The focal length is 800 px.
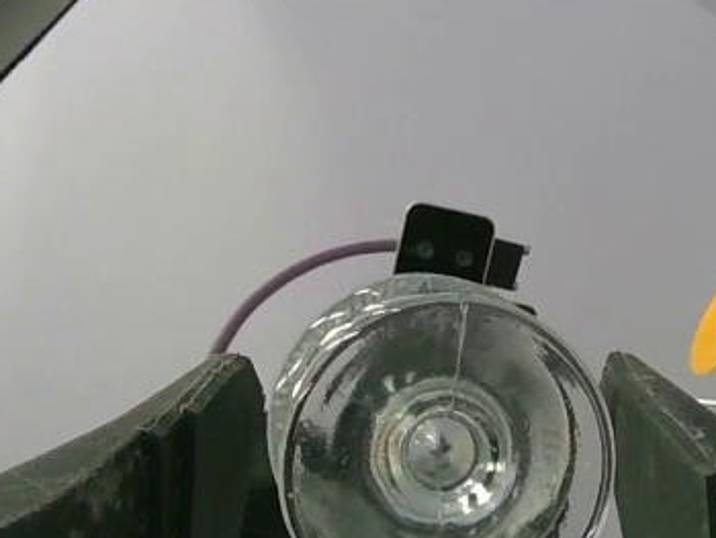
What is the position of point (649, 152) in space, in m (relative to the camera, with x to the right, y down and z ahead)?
(0.308, -0.124, 0.819)

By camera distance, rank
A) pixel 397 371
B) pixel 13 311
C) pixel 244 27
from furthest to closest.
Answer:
pixel 244 27, pixel 13 311, pixel 397 371

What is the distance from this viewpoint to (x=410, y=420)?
14.1cm

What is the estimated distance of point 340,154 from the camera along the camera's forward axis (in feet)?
2.621

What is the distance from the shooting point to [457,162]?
0.804 meters

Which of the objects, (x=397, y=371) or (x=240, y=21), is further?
(x=240, y=21)

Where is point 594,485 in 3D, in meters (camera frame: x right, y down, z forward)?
(0.041, 0.038, 0.136)

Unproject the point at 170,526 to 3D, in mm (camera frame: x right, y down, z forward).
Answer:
(-24, 33, 107)

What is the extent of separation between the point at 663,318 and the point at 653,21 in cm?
32.9

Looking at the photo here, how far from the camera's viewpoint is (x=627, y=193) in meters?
0.809

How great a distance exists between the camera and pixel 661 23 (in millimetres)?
848

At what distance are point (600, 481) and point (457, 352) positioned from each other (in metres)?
0.034

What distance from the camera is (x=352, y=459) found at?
0.142 meters

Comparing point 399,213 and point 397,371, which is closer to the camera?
point 397,371

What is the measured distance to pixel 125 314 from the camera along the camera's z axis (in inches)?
29.97

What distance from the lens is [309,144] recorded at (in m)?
0.799

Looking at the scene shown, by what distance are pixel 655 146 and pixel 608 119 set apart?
2.28 inches

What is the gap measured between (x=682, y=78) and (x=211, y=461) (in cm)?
84.0

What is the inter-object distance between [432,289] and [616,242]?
2.313 feet

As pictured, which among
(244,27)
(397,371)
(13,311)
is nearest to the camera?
(397,371)

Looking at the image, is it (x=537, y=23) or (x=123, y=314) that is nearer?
(x=123, y=314)

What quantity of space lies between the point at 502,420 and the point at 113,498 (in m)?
0.071

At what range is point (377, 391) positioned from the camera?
14.1cm
